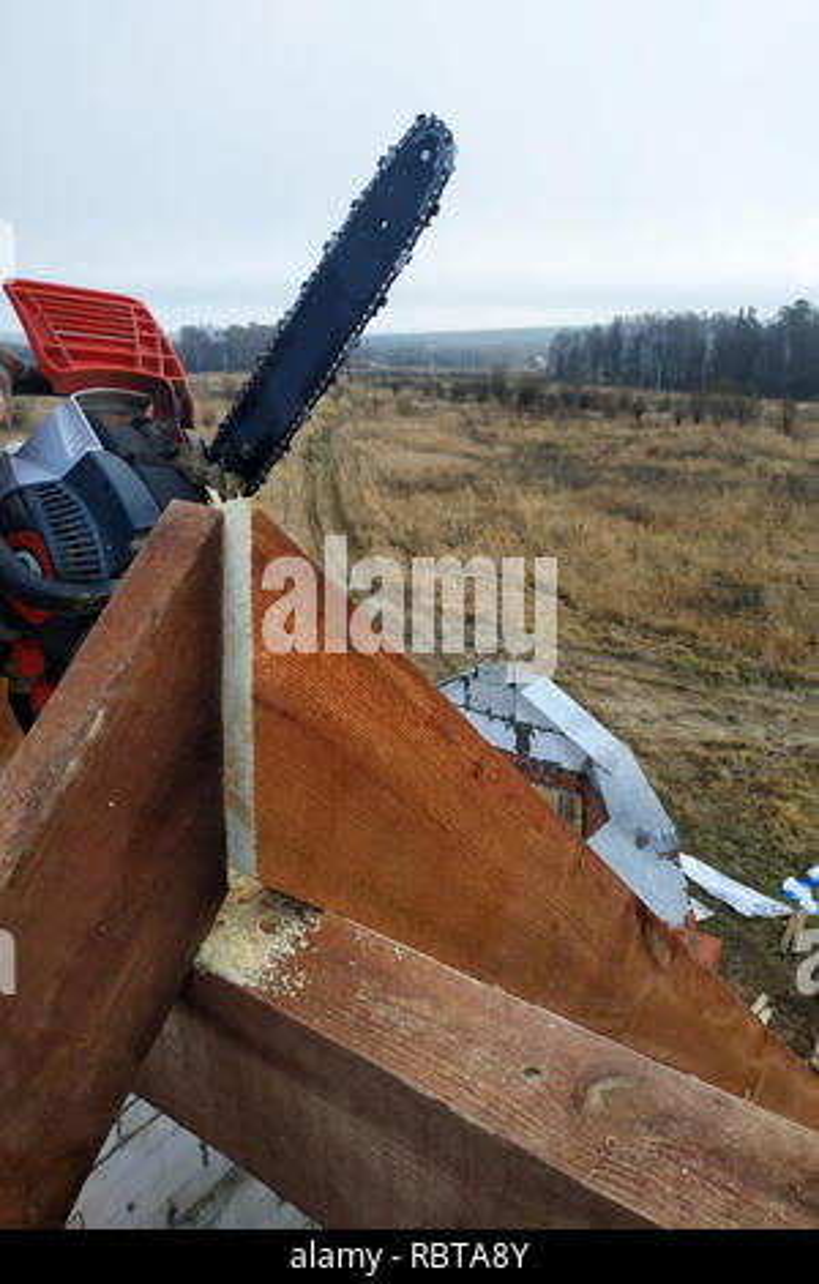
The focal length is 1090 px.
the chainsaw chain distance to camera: 916 millimetres
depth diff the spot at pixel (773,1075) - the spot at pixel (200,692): 78 millimetres
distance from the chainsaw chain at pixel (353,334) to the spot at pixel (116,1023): 707 millimetres
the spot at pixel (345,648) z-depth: 323 millimetres
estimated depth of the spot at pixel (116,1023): 314 millimetres
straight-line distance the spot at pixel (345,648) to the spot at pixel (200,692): 44 millimetres
